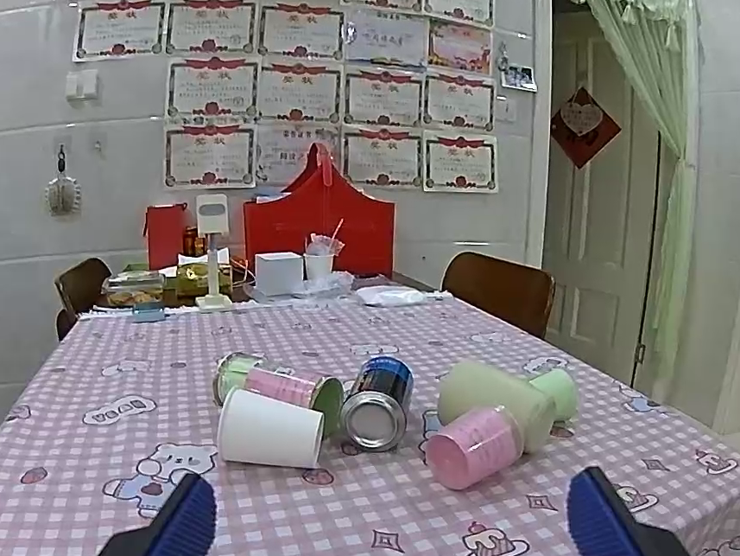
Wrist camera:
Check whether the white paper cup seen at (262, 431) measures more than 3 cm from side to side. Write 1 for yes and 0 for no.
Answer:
1
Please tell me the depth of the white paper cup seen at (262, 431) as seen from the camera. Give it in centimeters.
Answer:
45.7 cm
